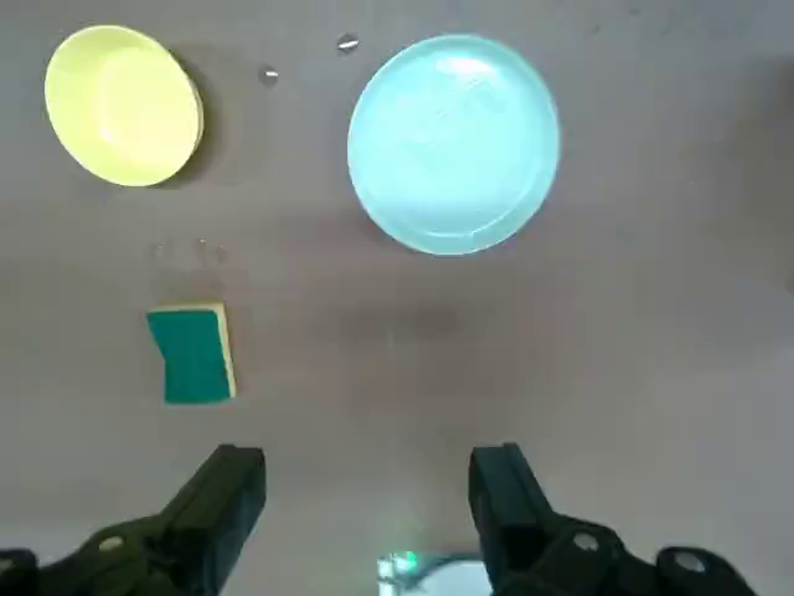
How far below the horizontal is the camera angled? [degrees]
70
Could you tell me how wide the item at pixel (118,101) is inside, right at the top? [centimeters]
11.1
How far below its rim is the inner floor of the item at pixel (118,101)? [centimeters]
3.6
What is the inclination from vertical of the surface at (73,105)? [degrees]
27
